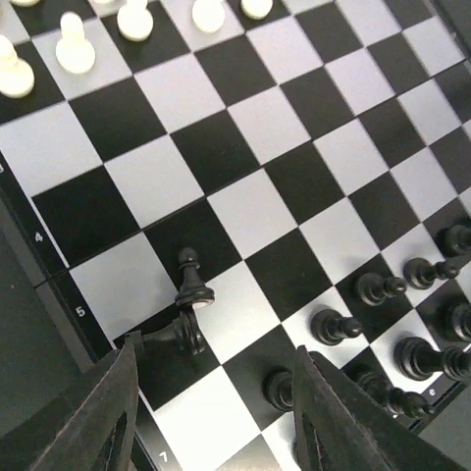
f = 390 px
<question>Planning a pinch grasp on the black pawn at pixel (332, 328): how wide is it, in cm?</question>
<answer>Somewhere near 1.4 cm.</answer>
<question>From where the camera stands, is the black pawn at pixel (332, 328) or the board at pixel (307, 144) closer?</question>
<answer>That would be the black pawn.</answer>
